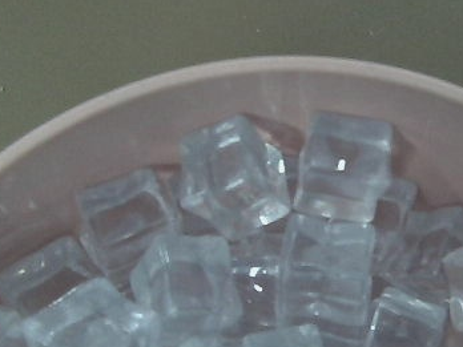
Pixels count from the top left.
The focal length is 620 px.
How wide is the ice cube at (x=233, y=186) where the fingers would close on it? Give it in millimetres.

28 mm

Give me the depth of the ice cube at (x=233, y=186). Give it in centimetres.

16.2 cm

